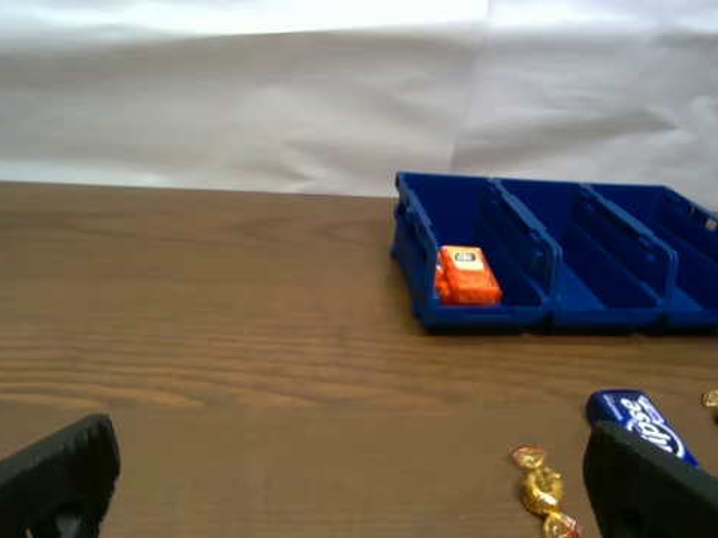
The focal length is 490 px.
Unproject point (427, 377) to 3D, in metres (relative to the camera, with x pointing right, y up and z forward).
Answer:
(0.050, -0.080, 0.361)

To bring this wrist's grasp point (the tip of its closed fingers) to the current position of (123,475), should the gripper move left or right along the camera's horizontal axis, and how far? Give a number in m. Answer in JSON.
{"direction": "left", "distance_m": 0.129}

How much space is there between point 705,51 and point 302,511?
0.65 m

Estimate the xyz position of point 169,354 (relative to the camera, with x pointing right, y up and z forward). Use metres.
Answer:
(-0.139, -0.063, 0.349)

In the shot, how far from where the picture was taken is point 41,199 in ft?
1.75

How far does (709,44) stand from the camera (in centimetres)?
56.3

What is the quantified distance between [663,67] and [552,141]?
14.1 centimetres

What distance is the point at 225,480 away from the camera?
0.27 meters

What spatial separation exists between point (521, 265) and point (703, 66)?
38.6 cm

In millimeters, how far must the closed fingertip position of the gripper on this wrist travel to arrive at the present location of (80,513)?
50

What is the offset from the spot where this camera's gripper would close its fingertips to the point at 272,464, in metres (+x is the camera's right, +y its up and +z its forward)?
(-0.047, -0.079, 0.187)

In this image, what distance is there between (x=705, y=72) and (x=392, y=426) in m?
0.58

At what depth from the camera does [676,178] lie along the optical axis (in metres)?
0.66

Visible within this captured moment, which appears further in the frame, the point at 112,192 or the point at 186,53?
the point at 112,192

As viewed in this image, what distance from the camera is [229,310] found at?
402 mm

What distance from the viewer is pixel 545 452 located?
1.004 feet

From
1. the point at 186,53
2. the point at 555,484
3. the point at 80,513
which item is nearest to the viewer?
the point at 80,513

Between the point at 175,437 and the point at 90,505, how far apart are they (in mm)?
218

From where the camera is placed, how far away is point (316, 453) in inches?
11.52

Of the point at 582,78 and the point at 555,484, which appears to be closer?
the point at 555,484

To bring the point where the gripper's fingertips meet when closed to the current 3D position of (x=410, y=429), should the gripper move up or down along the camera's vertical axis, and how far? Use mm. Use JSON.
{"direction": "down", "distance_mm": 69}

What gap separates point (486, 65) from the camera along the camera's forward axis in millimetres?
549

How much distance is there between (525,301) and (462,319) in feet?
0.20

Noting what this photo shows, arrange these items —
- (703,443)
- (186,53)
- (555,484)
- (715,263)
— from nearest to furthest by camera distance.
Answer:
1. (555,484)
2. (703,443)
3. (715,263)
4. (186,53)

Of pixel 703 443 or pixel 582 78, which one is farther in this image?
pixel 582 78

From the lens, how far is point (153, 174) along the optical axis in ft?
1.93

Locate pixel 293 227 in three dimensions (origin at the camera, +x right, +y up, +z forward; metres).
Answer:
(-0.073, 0.046, 0.541)
